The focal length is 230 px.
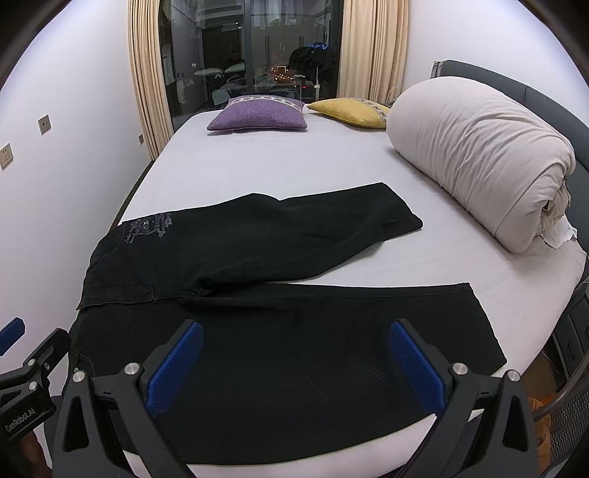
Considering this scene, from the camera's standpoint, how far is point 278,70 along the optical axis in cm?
209.1

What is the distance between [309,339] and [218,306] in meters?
0.14

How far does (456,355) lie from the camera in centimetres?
24.5

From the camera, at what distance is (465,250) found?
0.40 m

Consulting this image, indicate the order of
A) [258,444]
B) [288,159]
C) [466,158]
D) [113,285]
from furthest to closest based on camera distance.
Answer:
[288,159]
[466,158]
[113,285]
[258,444]

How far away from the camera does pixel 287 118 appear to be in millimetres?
820

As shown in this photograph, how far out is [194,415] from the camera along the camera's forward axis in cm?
20.3

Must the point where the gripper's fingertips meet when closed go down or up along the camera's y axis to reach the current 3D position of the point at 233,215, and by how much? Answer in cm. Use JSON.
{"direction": "up", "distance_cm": 11.2}

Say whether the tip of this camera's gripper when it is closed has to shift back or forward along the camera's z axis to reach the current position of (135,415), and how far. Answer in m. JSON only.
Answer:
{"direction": "back", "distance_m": 0.087}

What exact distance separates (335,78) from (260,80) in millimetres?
928

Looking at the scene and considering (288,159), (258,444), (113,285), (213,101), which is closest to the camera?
(258,444)

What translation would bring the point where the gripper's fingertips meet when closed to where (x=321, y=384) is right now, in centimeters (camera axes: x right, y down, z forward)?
(3.4, 12.2, 11.1)

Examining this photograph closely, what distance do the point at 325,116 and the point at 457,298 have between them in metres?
1.12

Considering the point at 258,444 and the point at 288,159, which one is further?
the point at 288,159

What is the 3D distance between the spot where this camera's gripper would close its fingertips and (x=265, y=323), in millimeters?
177

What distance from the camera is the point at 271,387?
0.24 meters

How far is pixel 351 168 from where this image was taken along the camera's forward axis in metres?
0.62

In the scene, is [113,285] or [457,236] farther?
[457,236]

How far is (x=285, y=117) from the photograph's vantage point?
2.687 feet

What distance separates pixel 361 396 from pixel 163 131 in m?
2.44

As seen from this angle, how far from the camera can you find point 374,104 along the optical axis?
96.6 cm

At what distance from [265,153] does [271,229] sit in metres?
0.40

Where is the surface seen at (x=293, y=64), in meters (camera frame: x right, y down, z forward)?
(0.016, -2.128, 1.852)

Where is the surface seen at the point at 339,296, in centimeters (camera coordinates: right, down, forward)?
(6.9, 6.0, 32.2)

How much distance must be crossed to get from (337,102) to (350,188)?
0.76m

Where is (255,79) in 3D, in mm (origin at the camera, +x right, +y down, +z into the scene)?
(-435, -2075, 2043)
